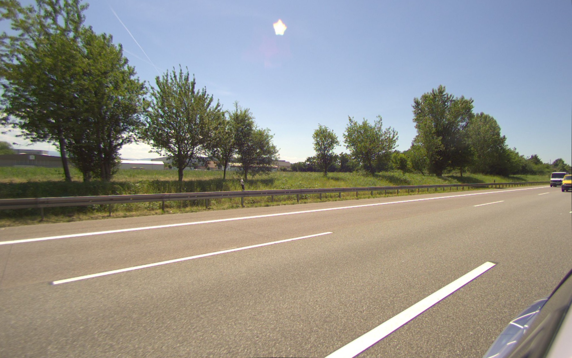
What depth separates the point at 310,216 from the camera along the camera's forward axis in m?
11.0

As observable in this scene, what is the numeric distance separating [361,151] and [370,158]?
7.36ft

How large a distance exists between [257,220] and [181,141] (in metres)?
11.1

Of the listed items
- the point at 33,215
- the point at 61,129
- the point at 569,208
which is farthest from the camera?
the point at 61,129

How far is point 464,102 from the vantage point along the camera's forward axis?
47.7 meters

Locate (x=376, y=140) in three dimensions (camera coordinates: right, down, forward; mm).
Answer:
(10816, -3855, 34023)

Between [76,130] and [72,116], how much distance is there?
0.74m

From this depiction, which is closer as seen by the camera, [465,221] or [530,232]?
[530,232]

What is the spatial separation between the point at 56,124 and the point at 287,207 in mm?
11189

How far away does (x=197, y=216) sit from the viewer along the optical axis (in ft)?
35.8

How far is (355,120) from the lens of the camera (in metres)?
34.5

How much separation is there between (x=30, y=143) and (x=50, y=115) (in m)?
1.59

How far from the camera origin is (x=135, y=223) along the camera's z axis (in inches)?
366

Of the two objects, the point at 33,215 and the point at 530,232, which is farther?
the point at 33,215

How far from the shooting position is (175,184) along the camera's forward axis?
53.4 feet

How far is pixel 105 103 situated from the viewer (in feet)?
49.0

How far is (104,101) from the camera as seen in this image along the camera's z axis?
14136 millimetres

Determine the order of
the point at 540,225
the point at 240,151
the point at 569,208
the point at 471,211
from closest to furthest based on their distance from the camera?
the point at 540,225 → the point at 471,211 → the point at 569,208 → the point at 240,151

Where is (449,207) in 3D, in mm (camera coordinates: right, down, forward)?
(8049, 1476, 14240)

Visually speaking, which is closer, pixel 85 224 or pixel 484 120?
pixel 85 224

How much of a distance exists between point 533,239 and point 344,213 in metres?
5.91

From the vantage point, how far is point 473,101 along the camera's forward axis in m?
50.8

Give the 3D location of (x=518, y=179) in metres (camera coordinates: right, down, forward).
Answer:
(48.02, 0.77, 60.03)
